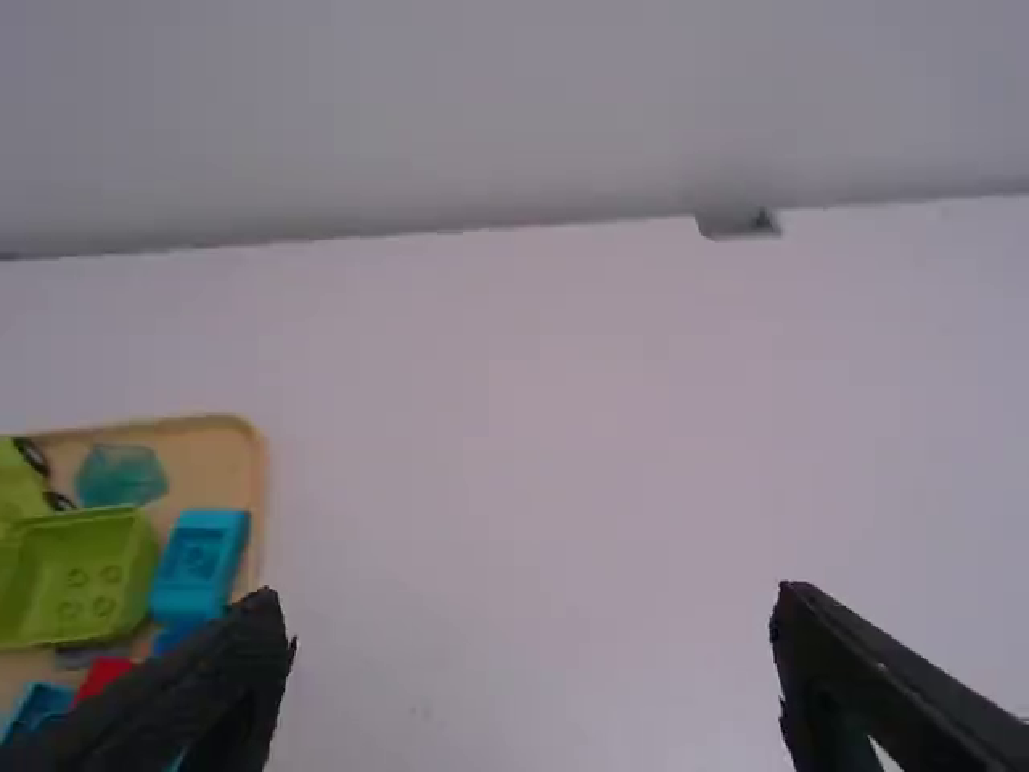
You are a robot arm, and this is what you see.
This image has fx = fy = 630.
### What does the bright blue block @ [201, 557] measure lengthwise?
Around 60 mm.

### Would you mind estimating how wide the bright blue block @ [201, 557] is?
Around 38 mm.

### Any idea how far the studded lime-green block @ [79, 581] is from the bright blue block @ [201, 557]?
Around 57 mm.

